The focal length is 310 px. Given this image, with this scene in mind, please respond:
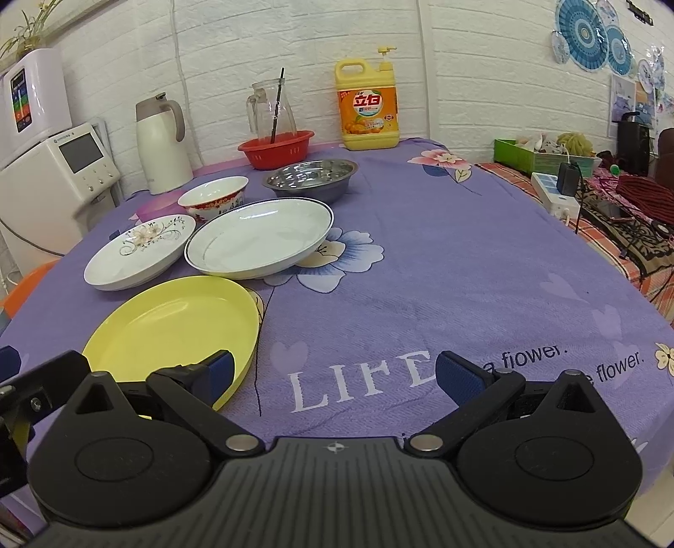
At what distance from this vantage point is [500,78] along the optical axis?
708 millimetres

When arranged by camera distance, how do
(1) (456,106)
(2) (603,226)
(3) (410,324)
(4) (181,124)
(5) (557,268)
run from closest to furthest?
(3) (410,324) < (5) (557,268) < (2) (603,226) < (4) (181,124) < (1) (456,106)

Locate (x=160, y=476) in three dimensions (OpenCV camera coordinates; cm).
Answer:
(-3.2, 3.6, 4.1)

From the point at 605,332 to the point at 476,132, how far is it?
0.812 metres

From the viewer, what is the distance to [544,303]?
0.226m

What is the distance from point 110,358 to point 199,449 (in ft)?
0.850

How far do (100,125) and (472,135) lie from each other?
1.118m

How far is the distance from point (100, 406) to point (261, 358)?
0.156 m

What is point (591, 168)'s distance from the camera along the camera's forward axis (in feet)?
2.202

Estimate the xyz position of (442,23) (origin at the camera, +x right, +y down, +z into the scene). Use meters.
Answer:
(0.284, -0.690, 0.617)

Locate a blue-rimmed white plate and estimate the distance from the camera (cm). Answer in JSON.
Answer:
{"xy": [261, 238], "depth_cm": 37.2}

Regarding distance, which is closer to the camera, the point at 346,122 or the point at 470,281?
the point at 470,281

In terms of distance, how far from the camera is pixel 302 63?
67.3 centimetres

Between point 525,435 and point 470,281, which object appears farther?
point 470,281

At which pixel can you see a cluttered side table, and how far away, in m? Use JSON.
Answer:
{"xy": [590, 198], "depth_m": 0.590}

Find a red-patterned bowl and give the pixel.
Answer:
(213, 198)

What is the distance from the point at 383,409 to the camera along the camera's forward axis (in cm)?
17.5

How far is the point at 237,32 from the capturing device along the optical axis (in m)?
0.600

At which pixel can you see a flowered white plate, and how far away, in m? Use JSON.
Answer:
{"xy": [139, 251], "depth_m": 0.399}

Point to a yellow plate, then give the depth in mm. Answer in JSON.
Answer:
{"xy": [177, 324], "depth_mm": 260}

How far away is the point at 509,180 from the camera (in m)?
0.673

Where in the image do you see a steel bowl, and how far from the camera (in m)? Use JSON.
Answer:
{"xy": [312, 173], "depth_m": 0.478}

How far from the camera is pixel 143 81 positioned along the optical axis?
2.045 ft
